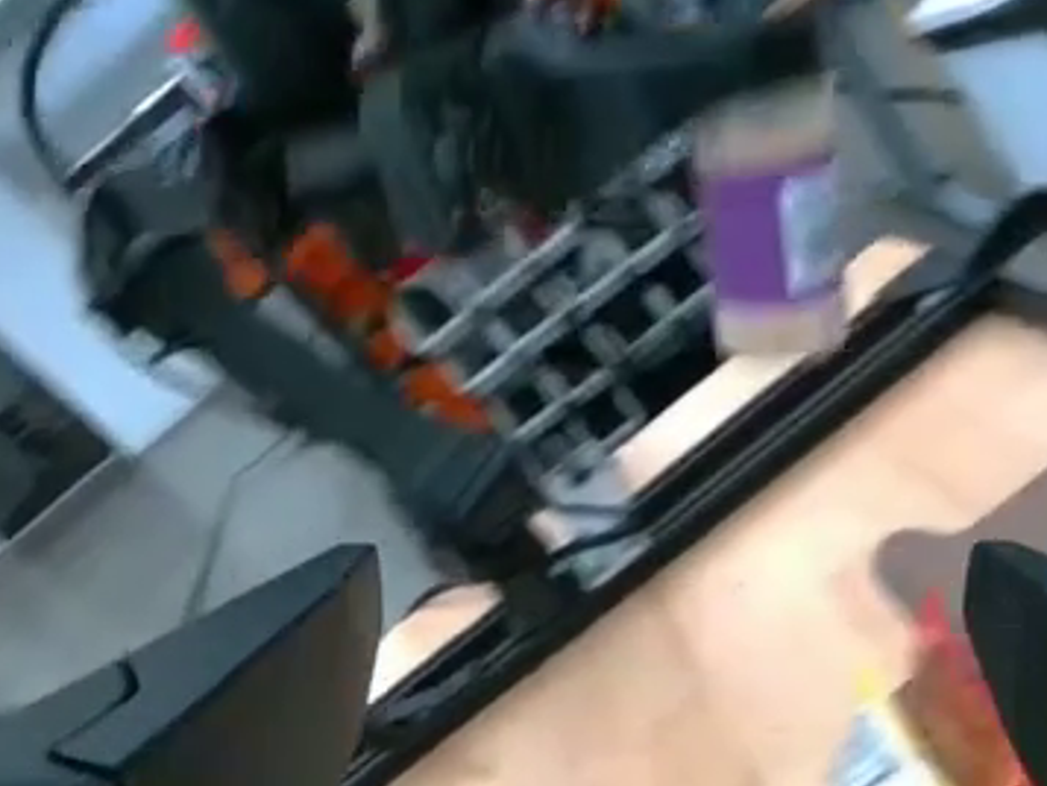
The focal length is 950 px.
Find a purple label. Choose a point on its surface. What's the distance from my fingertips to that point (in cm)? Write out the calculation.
Where the fingertips would meet: pixel (671, 577), depth ~ 10.9 cm
Purple label: pixel (766, 206), depth ~ 30.4 cm
Forward = object depth - fingertip depth = 30.4 - 10.9 = 19.5 cm
Right of the fingertips ~ 5.0 cm
Down from the fingertips ~ -8.6 cm
Straight-line distance = sqrt(forward**2 + right**2 + down**2) = sqrt(19.5**2 + 5.0**2 + (-8.6)**2) = 21.9 cm
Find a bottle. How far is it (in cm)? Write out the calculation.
Pixel: (766, 133)
Opposite edges: (761, 90), (780, 354)
Size in pixels = sqrt((780 - 761)**2 + (354 - 90)**2) = 265 px
Physical size ~ 8.8 cm
Depth = focal length * physical size / size in pixels = 950 * 8.8 / 265 = 31.5 cm
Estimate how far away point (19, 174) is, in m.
4.602
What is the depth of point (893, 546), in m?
0.417
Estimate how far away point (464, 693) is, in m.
0.662
